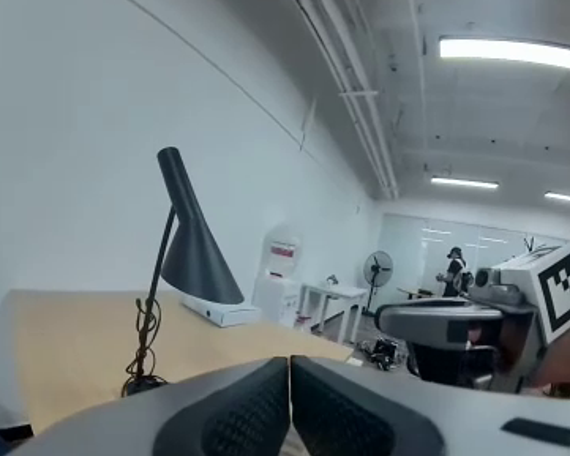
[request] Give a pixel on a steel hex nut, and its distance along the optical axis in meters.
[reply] This image doesn't seem to have a steel hex nut in it.
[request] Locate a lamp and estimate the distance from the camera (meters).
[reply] (x=183, y=254), 0.37 m
